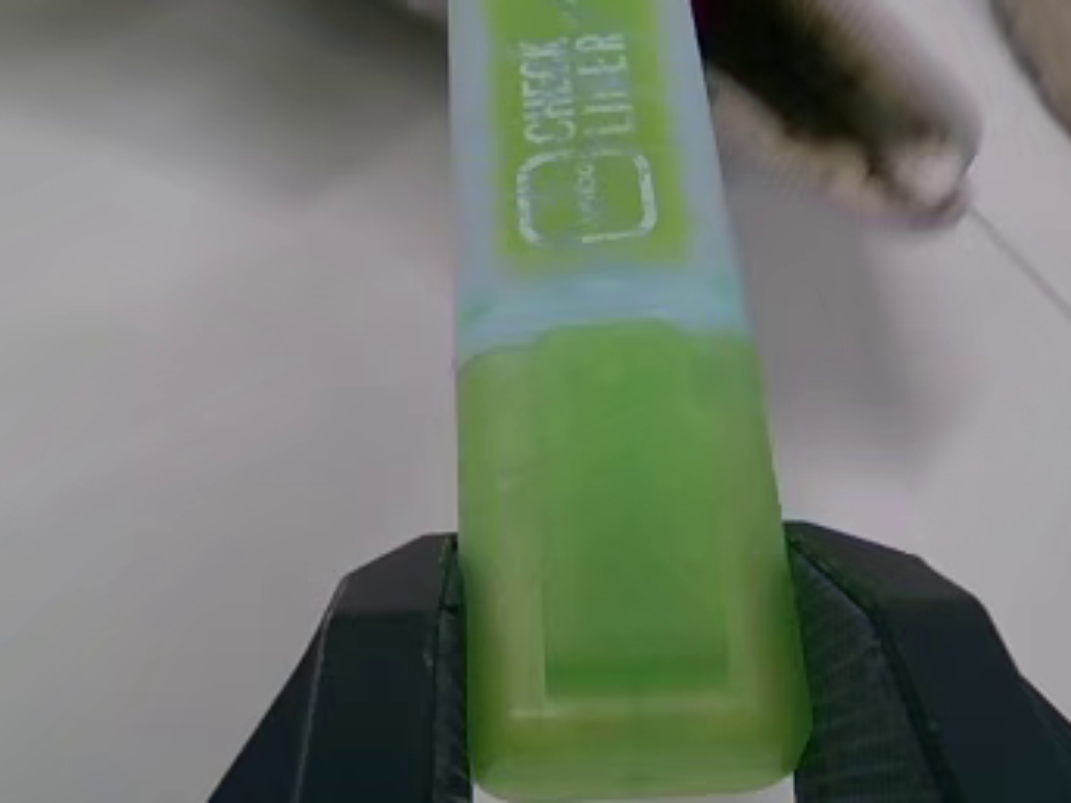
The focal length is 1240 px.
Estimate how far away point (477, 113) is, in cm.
10.9
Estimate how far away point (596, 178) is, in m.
0.103
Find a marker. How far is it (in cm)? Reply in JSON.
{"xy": [636, 667], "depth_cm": 8.2}
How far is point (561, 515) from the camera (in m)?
0.089
